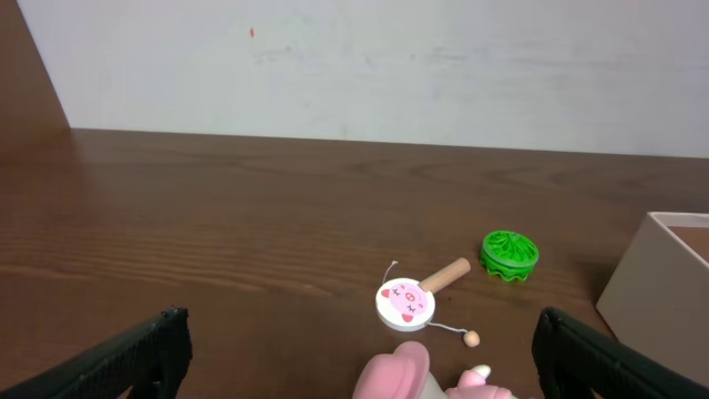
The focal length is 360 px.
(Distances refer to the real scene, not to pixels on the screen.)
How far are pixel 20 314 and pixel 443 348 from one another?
0.344 meters

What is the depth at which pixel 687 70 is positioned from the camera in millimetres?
517

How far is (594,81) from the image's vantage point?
53.4 cm

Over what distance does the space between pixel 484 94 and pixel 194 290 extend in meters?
0.482

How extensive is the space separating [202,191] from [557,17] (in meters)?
0.536

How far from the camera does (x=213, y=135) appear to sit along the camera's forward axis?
623 millimetres

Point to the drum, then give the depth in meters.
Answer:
[404,305], 0.299 meters

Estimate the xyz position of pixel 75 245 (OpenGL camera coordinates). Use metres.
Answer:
(-0.291, -0.047, -0.367)

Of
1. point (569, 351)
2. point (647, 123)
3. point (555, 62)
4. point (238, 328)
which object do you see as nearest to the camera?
point (569, 351)

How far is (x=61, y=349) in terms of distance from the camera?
0.266m

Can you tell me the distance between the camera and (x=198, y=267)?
346 mm

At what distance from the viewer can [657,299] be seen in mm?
247

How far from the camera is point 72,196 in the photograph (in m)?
0.445

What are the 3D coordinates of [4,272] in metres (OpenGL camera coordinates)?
(-0.329, -0.067, -0.333)

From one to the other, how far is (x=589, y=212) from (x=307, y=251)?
0.352 metres

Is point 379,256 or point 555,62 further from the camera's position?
point 555,62

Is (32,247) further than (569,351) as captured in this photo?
Yes

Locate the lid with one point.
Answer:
[510, 254]

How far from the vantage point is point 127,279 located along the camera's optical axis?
12.94 inches
